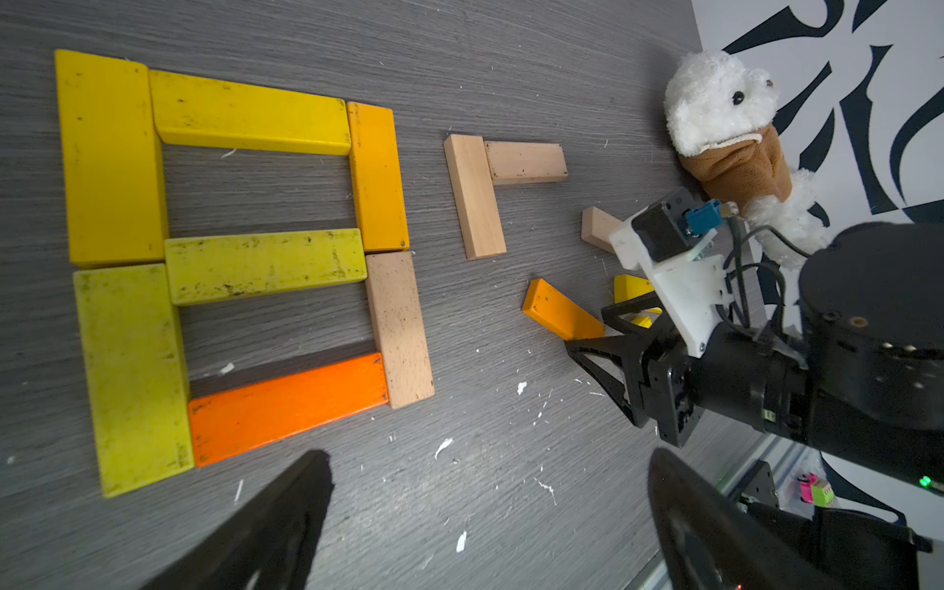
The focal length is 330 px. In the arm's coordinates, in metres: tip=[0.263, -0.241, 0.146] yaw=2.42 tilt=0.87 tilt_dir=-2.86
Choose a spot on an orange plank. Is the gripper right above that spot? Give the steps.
Orange plank: pixel (250, 416)
Spot straight below the gripper: (366, 415)
Offset right in the picture ≈ -0.060 m
Offset up in the picture ≈ 0.005 m
Picture right, in the arm's axes = (cos(yaw), sin(yaw)) = (cos(2.42), sin(2.42)) = (-0.751, 0.661)
Picture up, in the arm's axes = (-sin(yaw), cos(yaw)) = (-0.661, -0.751)
Move = offset right · picture right + offset up · picture up = -0.060 · (-0.751, 0.661) + 0.005 · (-0.661, -0.751) = (0.042, -0.043) m
Goal = tip + move = (0.263, -0.241) + (0.042, -0.043) = (0.305, -0.284) m
Distance to move = √(0.042² + (-0.043)²) = 0.060 m
Lined up (within 0.02 m)? 0.060 ≥ 0.02, so no
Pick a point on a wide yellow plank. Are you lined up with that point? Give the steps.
Wide yellow plank: pixel (132, 347)
Spot straight below the gripper: (366, 415)
Offset right in the picture ≈ -0.107 m
Offset up in the picture ≈ 0.035 m
Picture right, in the arm's axes = (cos(yaw), sin(yaw)) = (cos(2.42), sin(2.42)) = (-0.751, 0.661)
Picture up, in the arm's axes = (-sin(yaw), cos(yaw)) = (-0.661, -0.751)
Move = offset right · picture right + offset up · picture up = -0.107 · (-0.751, 0.661) + 0.035 · (-0.661, -0.751) = (0.057, -0.097) m
Goal = tip + move = (0.263, -0.241) + (0.057, -0.097) = (0.320, -0.338) m
Distance to move = √(0.057² + (-0.097)²) = 0.113 m
Lined up (within 0.02 m)? 0.113 ≥ 0.02, so no
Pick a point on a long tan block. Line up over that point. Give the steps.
Long tan block: pixel (480, 222)
Spot straight below the gripper: (366, 415)
Offset right in the picture ≈ 0.068 m
Offset up in the picture ≈ 0.127 m
Picture right, in the arm's axes = (cos(yaw), sin(yaw)) = (cos(2.42), sin(2.42)) = (-0.751, 0.661)
Picture up, in the arm's axes = (-sin(yaw), cos(yaw)) = (-0.661, -0.751)
Move = offset right · picture right + offset up · picture up = 0.068 · (-0.751, 0.661) + 0.127 · (-0.661, -0.751) = (-0.135, -0.050) m
Goal = tip + move = (0.263, -0.241) + (-0.135, -0.050) = (0.128, -0.291) m
Distance to move = √((-0.135)² + (-0.050)²) = 0.144 m
Lined up before the move (within 0.02 m)? 0.144 ≥ 0.02, so no
